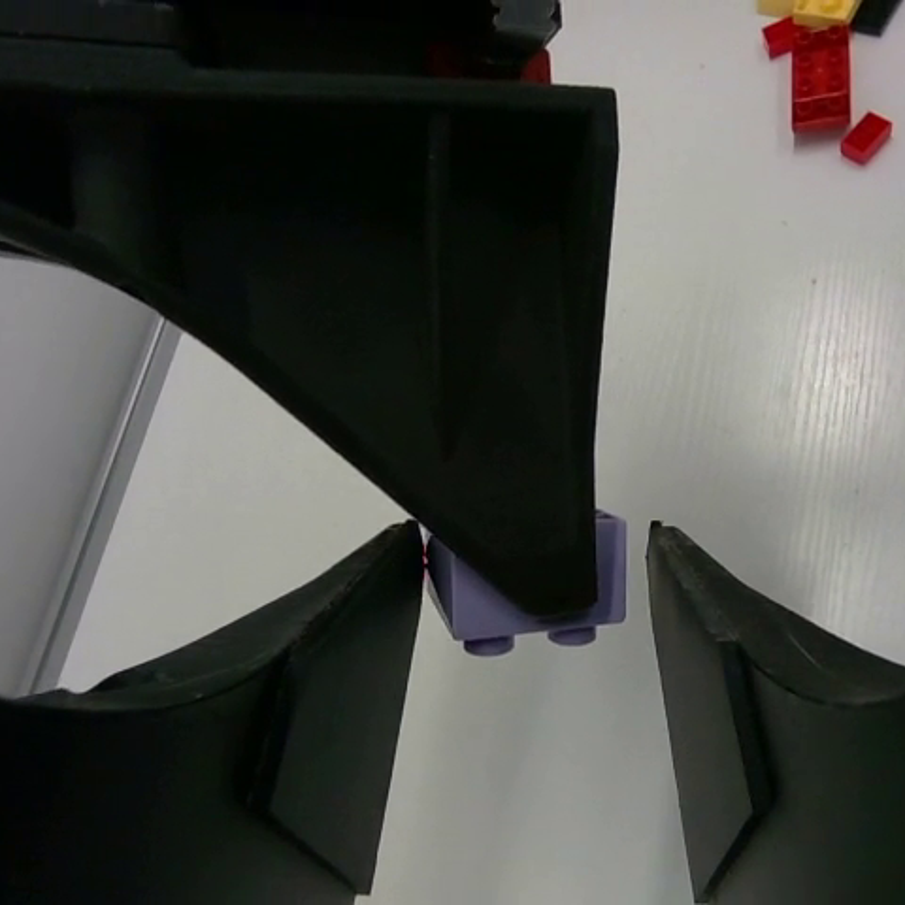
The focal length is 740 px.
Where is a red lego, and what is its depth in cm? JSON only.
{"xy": [819, 48], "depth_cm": 41.7}
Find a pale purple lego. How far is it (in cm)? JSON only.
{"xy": [479, 621], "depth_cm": 12.5}
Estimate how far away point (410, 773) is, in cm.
40.4
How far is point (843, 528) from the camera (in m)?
0.360
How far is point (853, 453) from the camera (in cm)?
36.8
